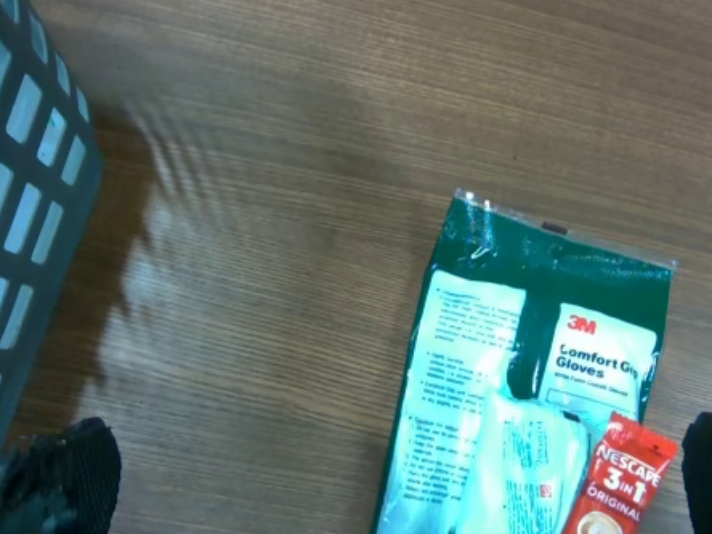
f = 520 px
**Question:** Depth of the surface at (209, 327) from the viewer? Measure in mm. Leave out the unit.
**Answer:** 279

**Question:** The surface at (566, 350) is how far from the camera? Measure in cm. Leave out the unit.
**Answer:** 26.7

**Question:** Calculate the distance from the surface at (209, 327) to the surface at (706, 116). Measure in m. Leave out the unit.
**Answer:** 0.335

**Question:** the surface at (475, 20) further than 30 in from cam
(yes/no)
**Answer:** No.

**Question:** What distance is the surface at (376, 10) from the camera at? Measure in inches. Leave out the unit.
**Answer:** 12.7

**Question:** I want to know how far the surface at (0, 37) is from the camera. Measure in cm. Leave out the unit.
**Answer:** 17.9

